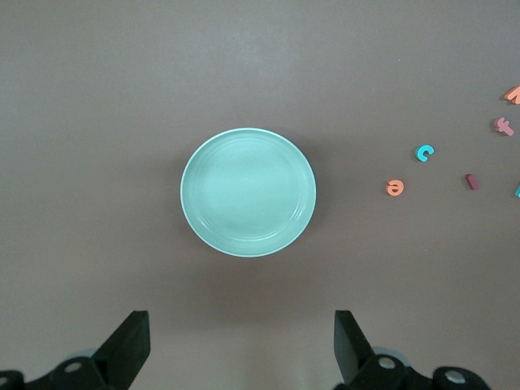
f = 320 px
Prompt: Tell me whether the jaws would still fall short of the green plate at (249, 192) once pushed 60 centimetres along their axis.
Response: no

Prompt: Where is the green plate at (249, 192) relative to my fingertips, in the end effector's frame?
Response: 1.1 centimetres to the left, 4.4 centimetres up, 32.2 centimetres forward

